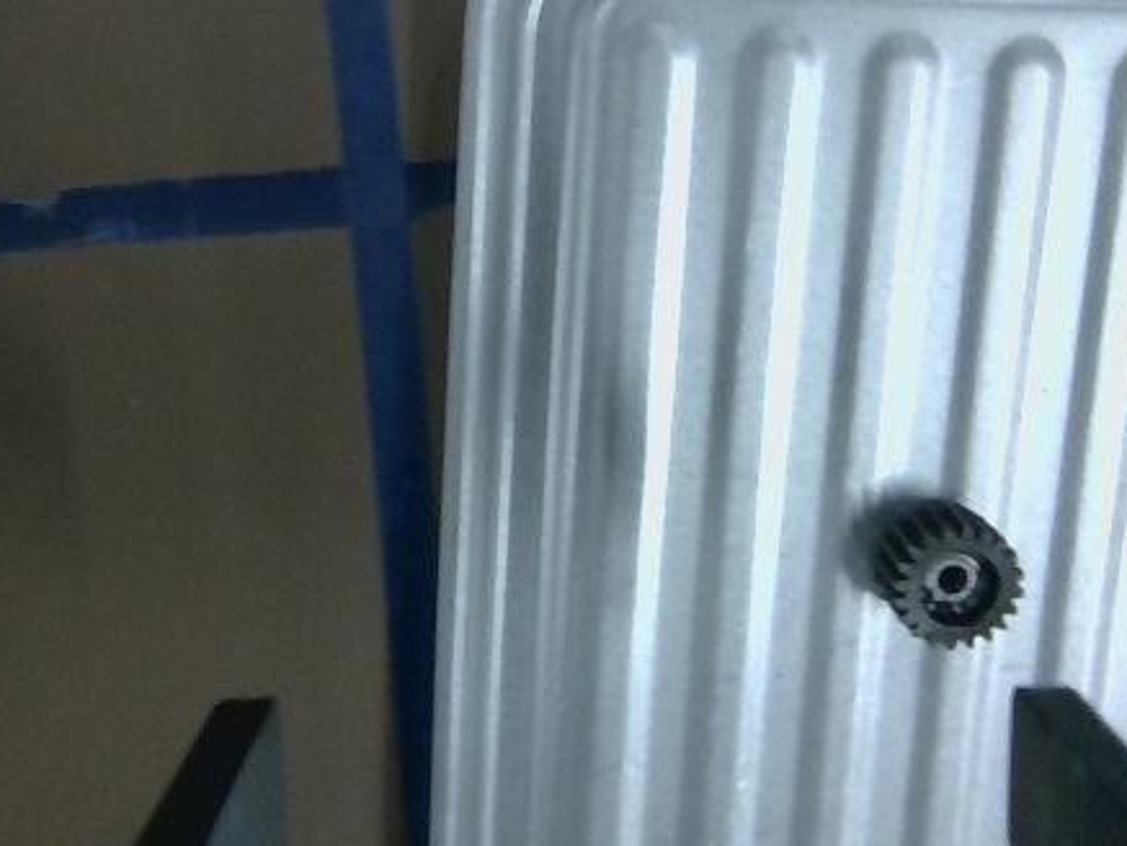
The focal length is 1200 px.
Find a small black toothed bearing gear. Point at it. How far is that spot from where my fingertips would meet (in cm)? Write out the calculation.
Where the fingertips would meet: pixel (637, 720), depth ≈ 16.0 cm
Small black toothed bearing gear: pixel (947, 573), depth ≈ 19.8 cm
Forward = object depth − fingertip depth = 19.8 − 16.0 = 3.8 cm
Right of the fingertips ≈ 5.4 cm
Down from the fingertips ≈ -1.1 cm
Distance = √(forward² + right² + down²) = √(3.8² + 5.4² + (-1.1)²) = 6.7 cm
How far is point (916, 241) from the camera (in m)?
0.198
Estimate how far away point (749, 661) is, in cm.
20.9
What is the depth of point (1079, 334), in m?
0.200
